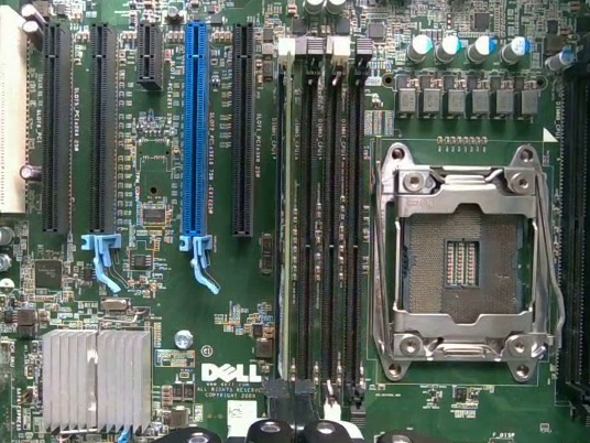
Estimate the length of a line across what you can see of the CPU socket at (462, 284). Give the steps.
True size ~ 8.5 cm
Edge pixels: (462, 360), (464, 166)
Size in pixels = sqrt((464 - 462)**2 + (360 - 166)**2) = 194 px
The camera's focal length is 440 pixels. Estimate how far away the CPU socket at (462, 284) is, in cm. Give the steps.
Depth = focal length * true size / size in pixels = 440 * 8.5 / 194 = 19.3 cm
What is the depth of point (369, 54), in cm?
17.4
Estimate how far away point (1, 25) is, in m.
0.181
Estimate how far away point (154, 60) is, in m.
0.185
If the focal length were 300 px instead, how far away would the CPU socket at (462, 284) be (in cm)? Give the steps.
Depth = focal length * true size / size in pixels = 300 * 8.5 / 194 = 13.1 cm
